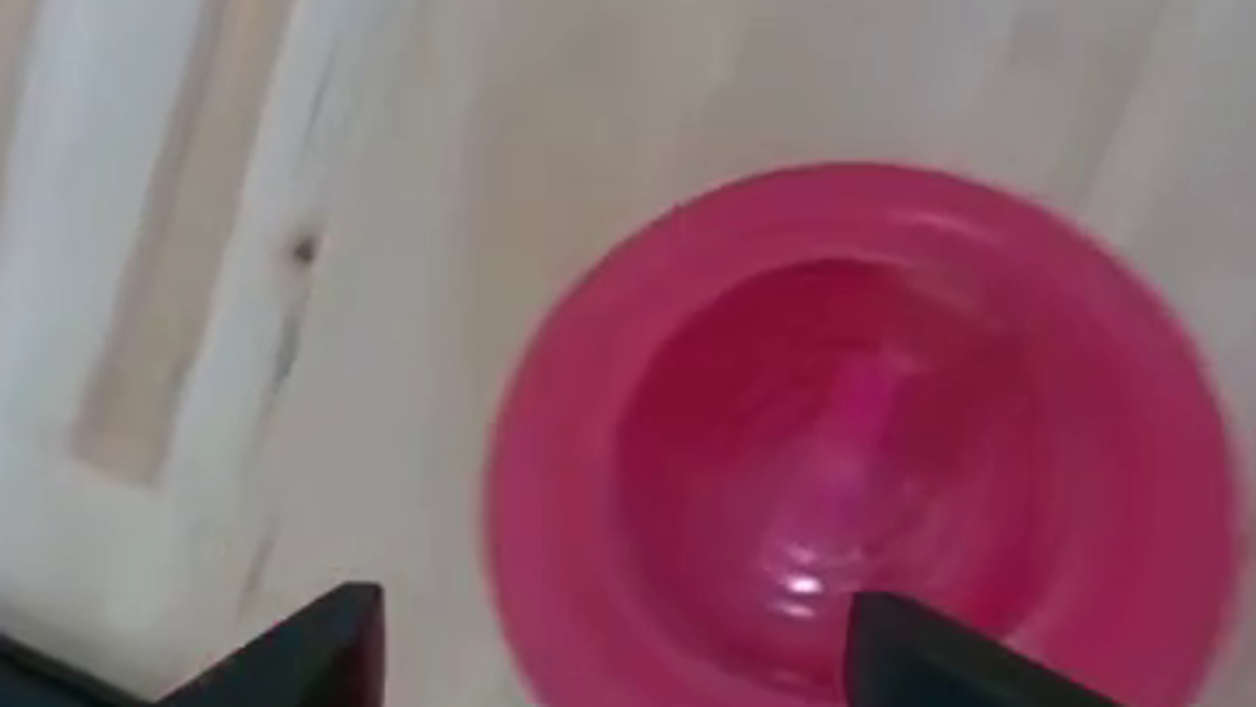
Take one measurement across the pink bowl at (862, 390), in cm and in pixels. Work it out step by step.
Real size ≈ 14.5 cm
Opposite edges: (524, 674), (1177, 328)
Size in pixels = √((1177 − 524)² + (674 − 328)²) = 739 px
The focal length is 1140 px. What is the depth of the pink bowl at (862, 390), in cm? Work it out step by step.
Depth = focal length × real size ÷ size in pixels = 1140 × 14.5 ÷ 739 = 22.4 cm
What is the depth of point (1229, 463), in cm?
21.2
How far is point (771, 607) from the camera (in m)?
0.233
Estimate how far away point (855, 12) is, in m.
0.214
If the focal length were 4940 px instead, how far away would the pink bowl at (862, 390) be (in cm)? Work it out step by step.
Depth = focal length × real size ÷ size in pixels = 4940 × 14.5 ÷ 739 = 96.9 cm
